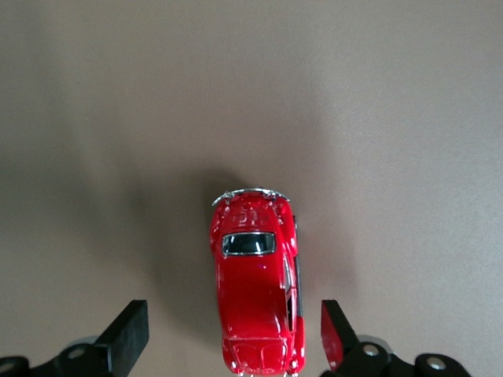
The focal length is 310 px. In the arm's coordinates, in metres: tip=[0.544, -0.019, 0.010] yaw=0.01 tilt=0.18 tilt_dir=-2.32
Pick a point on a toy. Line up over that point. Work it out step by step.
Toy: at (252, 232)
Where the gripper would land: (234, 306)
Error right in the picture ≈ 0.011 m
Error up in the picture ≈ 0.047 m
Picture right, in the arm's axes = (cos(yaw), sin(yaw)) = (cos(0.01), sin(0.01)) = (1.000, 0.010)
Picture up, in the arm's axes = (-sin(yaw), cos(yaw)) = (-0.010, 1.000)
Move = error right × picture right + error up × picture up = 0.011 × (1.000, 0.010) + 0.047 × (-0.010, 1.000) = (0.011, 0.047) m
Target = tip + move = (0.544, -0.019) + (0.011, 0.047) = (0.555, 0.028) m
Distance to move = √(0.011² + 0.047²) = 0.048 m
Lined up before moving (within 0.02 m)? 0.048 ≥ 0.02, so no
